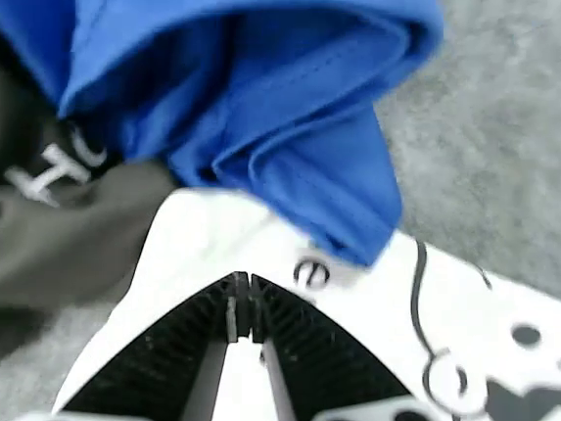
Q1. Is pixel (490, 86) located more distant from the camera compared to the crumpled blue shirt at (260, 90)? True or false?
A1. True

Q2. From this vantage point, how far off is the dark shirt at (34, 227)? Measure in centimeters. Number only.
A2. 11.7

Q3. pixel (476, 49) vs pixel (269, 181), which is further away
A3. pixel (476, 49)

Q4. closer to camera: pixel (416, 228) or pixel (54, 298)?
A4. pixel (54, 298)

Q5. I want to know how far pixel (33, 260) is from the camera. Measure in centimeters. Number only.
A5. 11.6

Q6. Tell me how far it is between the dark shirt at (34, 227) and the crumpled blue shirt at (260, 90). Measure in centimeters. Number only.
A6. 7.2

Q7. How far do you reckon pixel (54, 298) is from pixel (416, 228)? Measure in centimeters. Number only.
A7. 12.2

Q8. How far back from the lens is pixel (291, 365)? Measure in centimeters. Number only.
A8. 9.2

